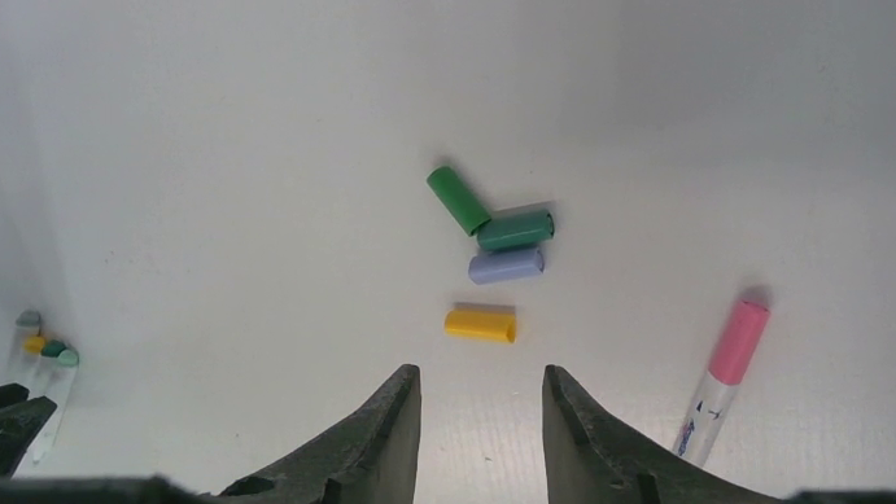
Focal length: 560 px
- What is the depth value of the white pen at x=741, y=336?
- around 0.202 meters
- How far across, left or right, is the white pen at x=741, y=336 from the jaws?
- right: 0.093 meters
